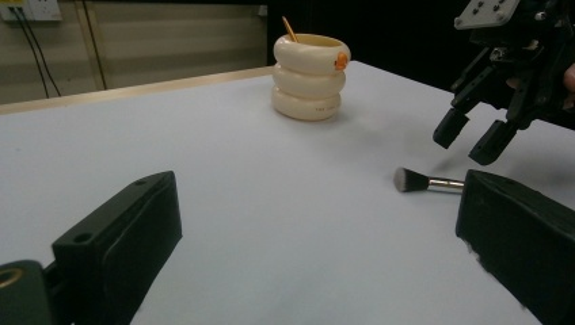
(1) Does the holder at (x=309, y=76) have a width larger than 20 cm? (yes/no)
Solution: No.
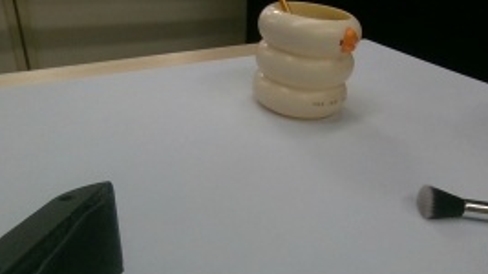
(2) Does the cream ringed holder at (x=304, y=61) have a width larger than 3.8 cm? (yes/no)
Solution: Yes.
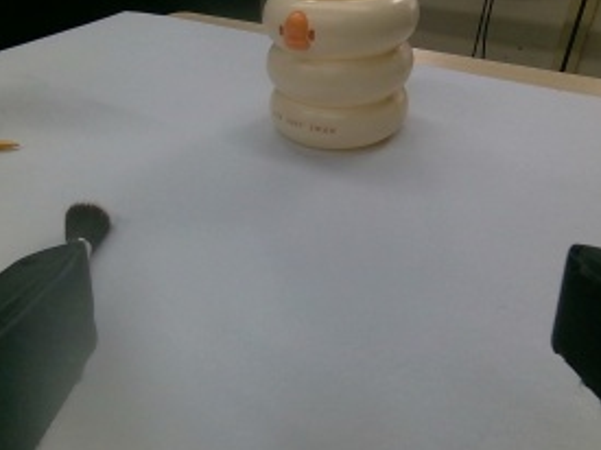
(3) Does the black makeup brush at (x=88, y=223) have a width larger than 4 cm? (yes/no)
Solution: No.
